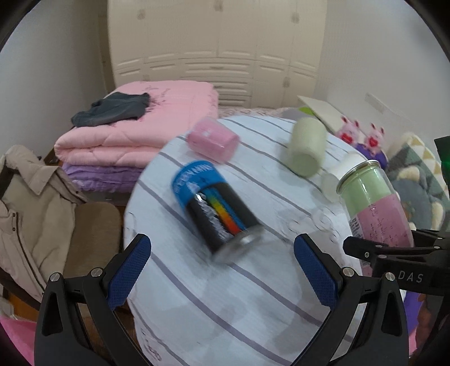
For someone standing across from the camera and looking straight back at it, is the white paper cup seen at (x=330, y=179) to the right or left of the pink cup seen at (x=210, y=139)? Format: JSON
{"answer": "left"}
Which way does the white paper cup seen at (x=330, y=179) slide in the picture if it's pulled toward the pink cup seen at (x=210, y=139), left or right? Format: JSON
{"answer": "left"}
